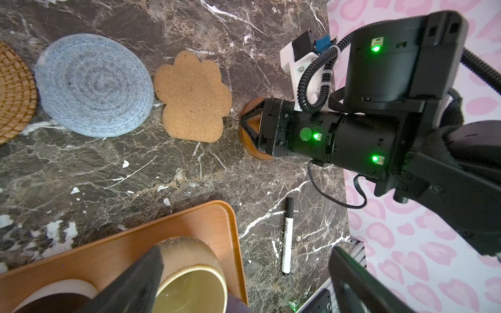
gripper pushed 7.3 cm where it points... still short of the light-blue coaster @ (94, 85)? Yes.
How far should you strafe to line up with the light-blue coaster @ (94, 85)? 16.5 cm to the left.
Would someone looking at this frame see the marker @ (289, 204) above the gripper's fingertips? Yes.
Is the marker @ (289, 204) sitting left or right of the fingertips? Right.
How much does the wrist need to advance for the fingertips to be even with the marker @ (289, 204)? Roughly 22.0 cm.
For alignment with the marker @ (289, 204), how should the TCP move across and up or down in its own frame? 9.8 cm to the right, 15.9 cm down.
